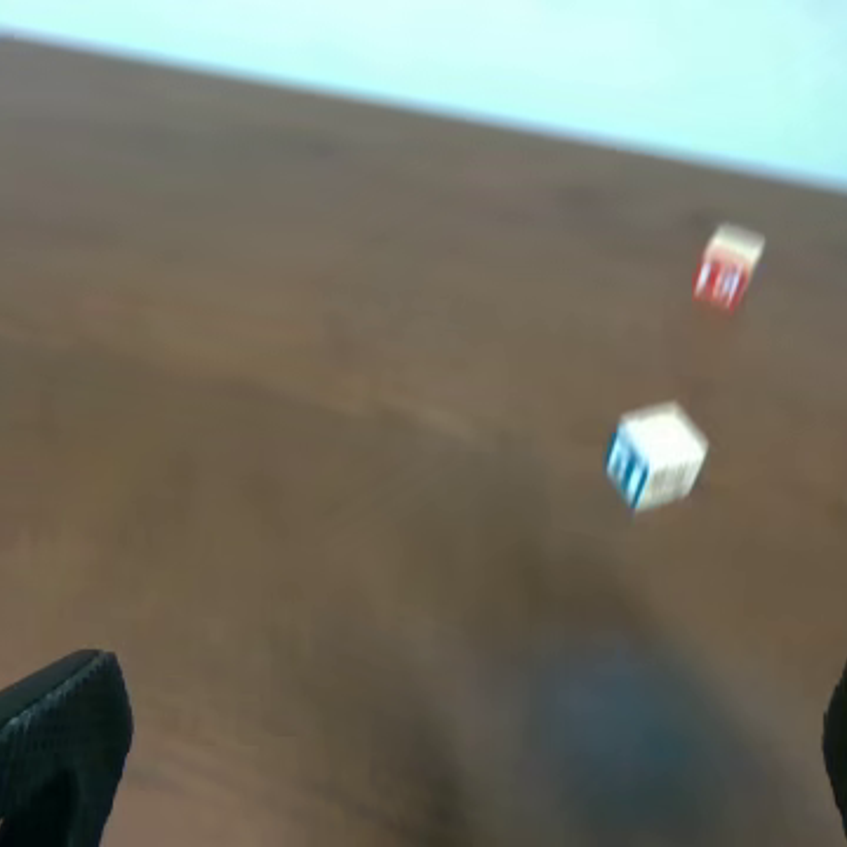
Operator: Is the arm lined up on the block at (657,450), give or take 2 inches? Yes or no?
Robot: No.
